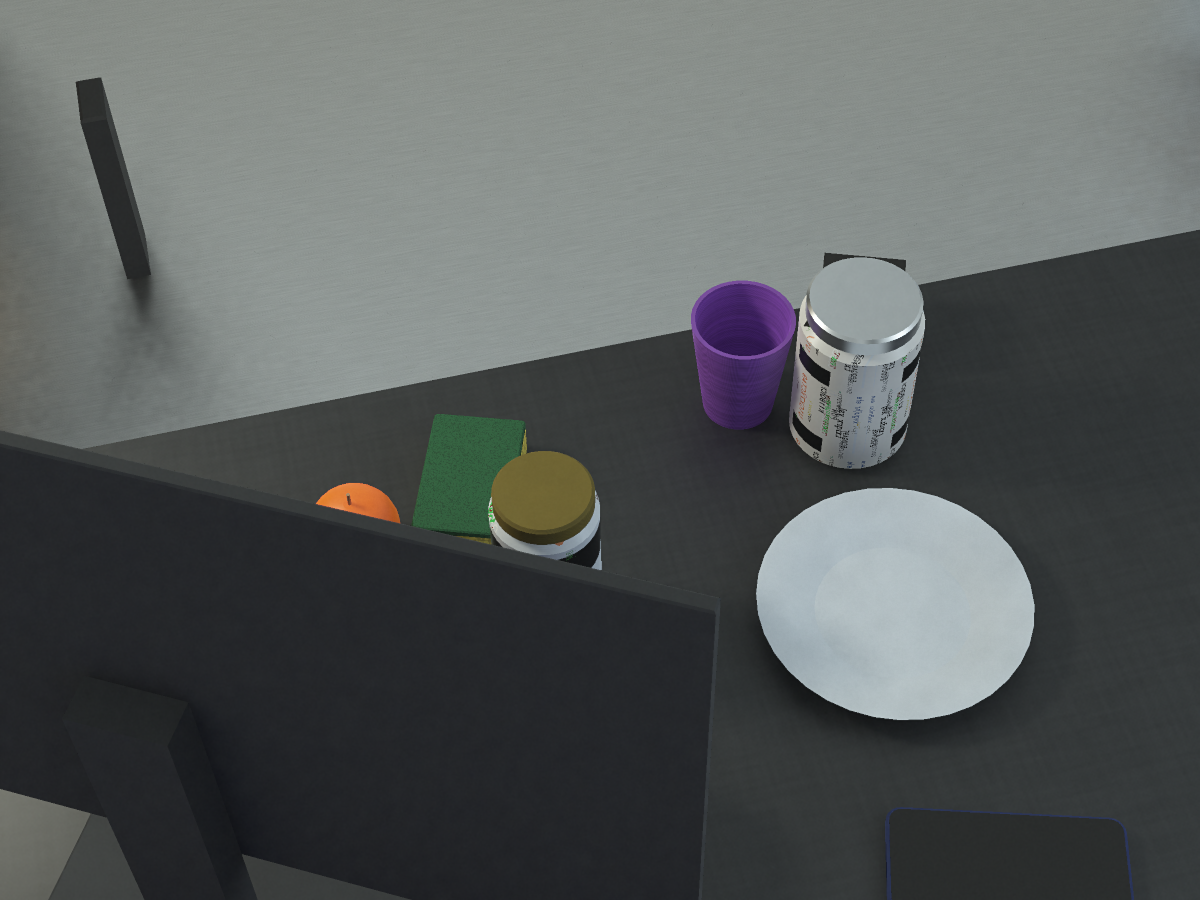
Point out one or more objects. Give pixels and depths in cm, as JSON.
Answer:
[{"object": "plate", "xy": [895, 604], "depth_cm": 130.7}, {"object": "jar", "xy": [856, 362], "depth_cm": 128.6}]

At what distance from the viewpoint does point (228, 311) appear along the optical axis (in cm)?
261.9

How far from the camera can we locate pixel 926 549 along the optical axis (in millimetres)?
1331

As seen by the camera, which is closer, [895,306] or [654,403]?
[895,306]

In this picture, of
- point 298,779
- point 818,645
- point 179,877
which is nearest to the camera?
point 298,779

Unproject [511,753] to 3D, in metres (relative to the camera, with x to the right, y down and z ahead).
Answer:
(-0.040, 0.138, 0.899)

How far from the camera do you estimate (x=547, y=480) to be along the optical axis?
1.214 meters

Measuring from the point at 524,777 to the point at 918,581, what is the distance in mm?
478

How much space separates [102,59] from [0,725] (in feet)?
6.783

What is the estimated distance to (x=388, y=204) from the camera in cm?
273.7

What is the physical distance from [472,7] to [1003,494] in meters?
1.832

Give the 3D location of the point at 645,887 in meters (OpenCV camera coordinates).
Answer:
(0.022, 0.215, 0.969)

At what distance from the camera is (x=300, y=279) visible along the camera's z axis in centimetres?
265.2

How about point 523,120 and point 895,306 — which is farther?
point 523,120

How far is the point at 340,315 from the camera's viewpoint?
8.569 ft

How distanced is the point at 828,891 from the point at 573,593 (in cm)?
48.2

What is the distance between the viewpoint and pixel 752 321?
139.1 cm

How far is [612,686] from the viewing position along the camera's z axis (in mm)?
826
